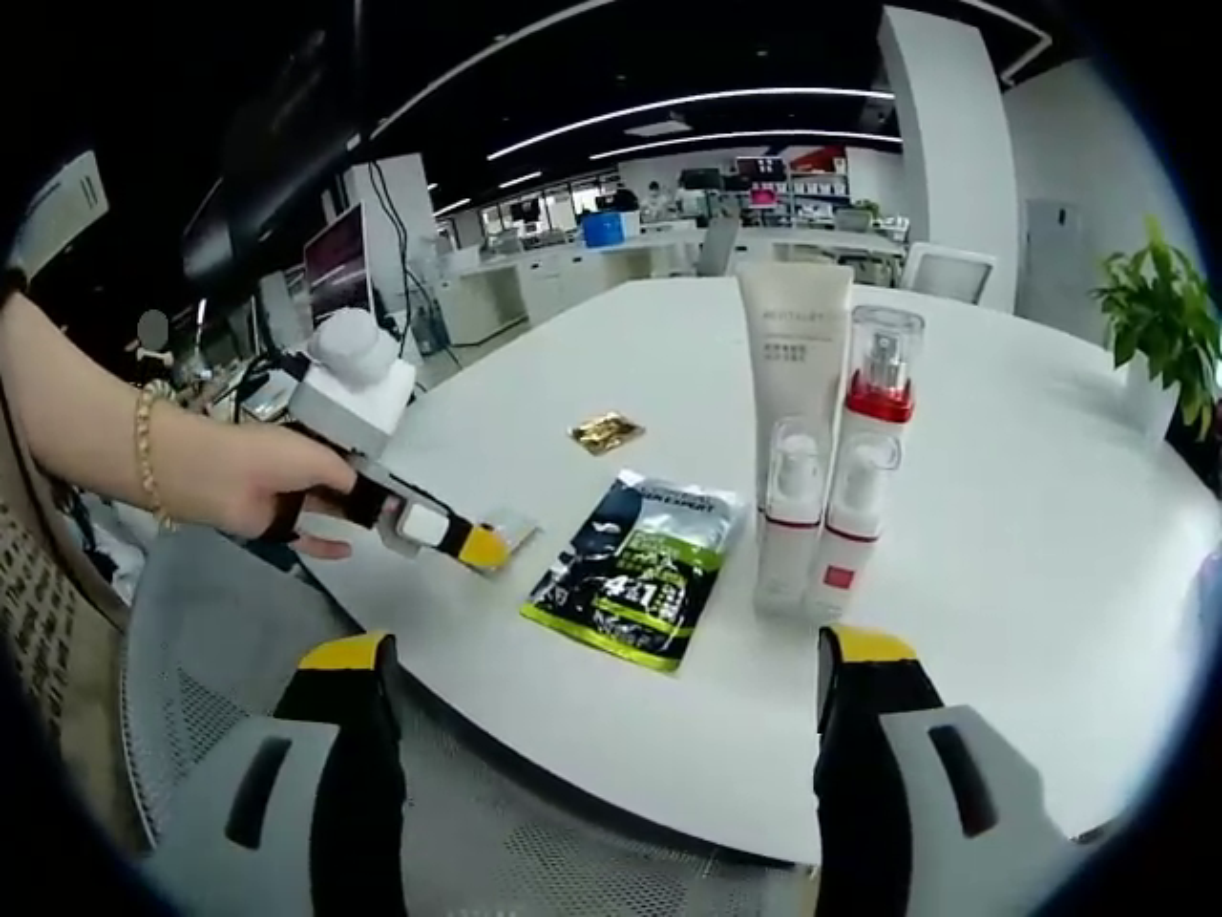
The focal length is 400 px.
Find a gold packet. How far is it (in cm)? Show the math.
Location: (608, 430)
Edges: (580, 444), (631, 421)
Size in the image = √((631 - 580)² + (444 - 421)²) = 56 px
Actual size ≈ 6.1 cm
Depth = focal length × actual size / size in the image = 400 × 6.1 / 56 = 43.6 cm
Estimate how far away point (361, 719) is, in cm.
5.8
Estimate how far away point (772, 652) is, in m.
0.195
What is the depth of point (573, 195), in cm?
485.5
